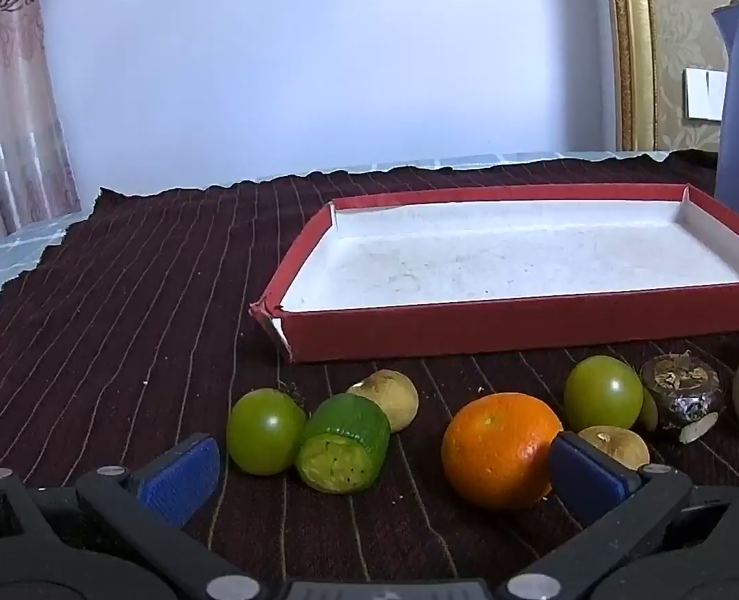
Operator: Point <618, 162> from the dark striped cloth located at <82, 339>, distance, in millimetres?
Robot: about 625 millimetres
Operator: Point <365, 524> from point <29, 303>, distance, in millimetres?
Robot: about 393 millimetres
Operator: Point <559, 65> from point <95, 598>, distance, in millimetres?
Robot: about 987 millimetres
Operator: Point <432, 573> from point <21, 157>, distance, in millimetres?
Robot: about 1276 millimetres
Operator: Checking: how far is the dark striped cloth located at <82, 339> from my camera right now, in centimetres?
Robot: about 31.9 centimetres
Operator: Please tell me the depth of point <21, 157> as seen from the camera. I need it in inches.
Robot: about 38.8 inches
